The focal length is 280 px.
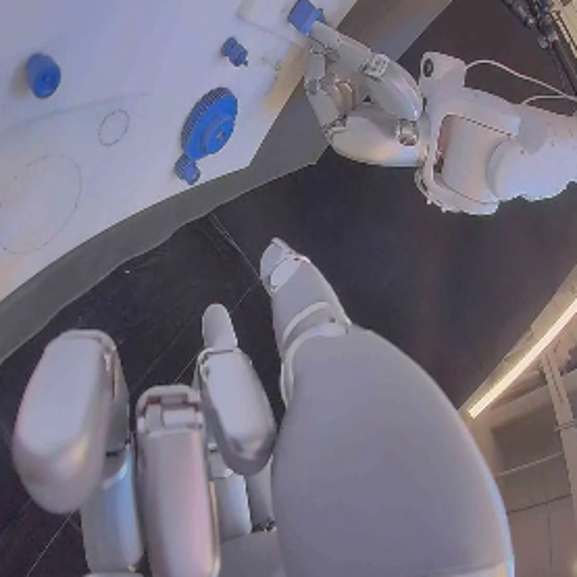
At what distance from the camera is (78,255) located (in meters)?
0.218

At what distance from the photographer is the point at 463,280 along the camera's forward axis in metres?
0.988

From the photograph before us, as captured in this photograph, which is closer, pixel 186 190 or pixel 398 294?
pixel 186 190

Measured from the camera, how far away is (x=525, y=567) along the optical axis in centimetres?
140.0

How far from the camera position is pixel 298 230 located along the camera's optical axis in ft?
3.319

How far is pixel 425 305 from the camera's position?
41.04 inches

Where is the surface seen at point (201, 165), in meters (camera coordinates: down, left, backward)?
(-0.117, 0.100, -0.314)

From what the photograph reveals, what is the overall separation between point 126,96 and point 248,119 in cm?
19.9

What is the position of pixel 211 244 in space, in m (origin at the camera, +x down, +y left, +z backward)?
(-0.127, 0.266, -0.969)

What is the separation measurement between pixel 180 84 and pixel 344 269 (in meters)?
0.900

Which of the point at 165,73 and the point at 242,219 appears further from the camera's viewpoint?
the point at 242,219

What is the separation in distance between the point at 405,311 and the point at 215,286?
0.724 meters

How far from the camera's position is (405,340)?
1090mm

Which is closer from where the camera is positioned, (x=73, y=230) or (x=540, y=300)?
(x=73, y=230)

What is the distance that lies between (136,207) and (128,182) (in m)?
0.039

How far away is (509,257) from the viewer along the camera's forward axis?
92.9cm

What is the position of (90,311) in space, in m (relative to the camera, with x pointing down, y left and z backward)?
(0.026, 0.534, -0.656)

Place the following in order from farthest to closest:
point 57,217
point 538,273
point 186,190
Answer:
point 538,273 > point 186,190 > point 57,217

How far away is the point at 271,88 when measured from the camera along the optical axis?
0.308 meters

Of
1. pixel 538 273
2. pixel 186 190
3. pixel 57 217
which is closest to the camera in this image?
pixel 57 217

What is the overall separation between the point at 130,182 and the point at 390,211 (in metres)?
0.888

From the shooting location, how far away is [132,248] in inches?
11.97

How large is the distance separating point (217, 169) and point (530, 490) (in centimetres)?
306.3
